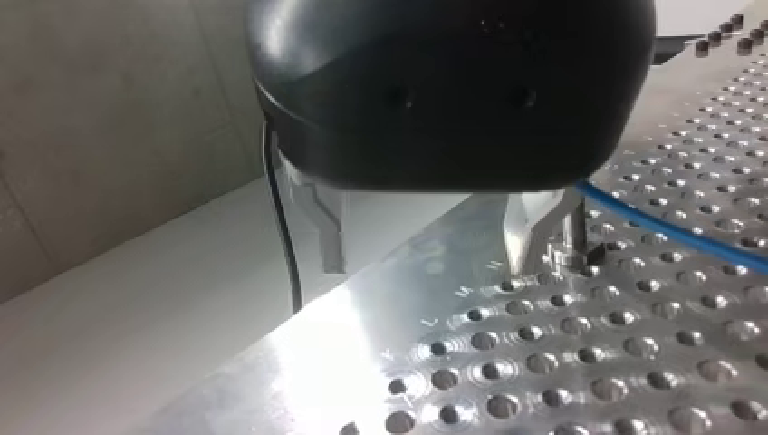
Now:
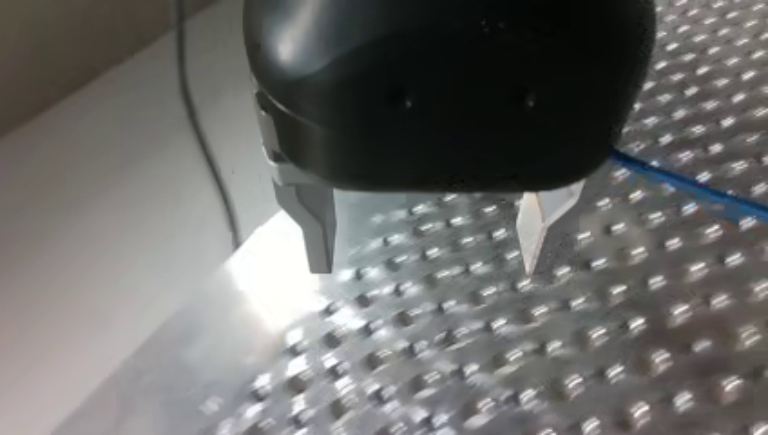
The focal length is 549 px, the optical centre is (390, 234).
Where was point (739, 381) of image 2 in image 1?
out of view
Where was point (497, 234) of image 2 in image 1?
[624, 316]
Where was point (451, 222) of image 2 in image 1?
[561, 299]
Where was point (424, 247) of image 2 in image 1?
[525, 324]
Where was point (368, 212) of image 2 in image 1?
[455, 284]
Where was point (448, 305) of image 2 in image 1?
[558, 396]
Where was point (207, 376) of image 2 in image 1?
out of view
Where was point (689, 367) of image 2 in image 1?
out of view
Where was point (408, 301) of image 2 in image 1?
[502, 386]
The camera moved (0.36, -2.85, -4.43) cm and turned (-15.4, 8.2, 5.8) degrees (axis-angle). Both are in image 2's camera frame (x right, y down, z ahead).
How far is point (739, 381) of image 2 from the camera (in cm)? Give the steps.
Match in image 1: out of view, so can't triangulate
Estimated depth ≈ 16.4 cm
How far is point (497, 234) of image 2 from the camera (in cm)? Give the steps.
Match in image 1: (624, 316)
Lens distortion: small
With the camera's turn undone = (624, 316) rotated by (15.4, -8.2, -5.8) degrees = (535, 148)
Disparity in y = 148 - 234 = -86 px
Pixels from centre = 148 - 234 = -86 px
Depth = (focal length × move down - pixels from centre × move ahead) / disparity = (549 × (-2.85) - (-86) × (-4.43)) / (-86) = (-1564.65 - 380.98) / (-86) = -1945.63 / (-86) = 22.6 cm
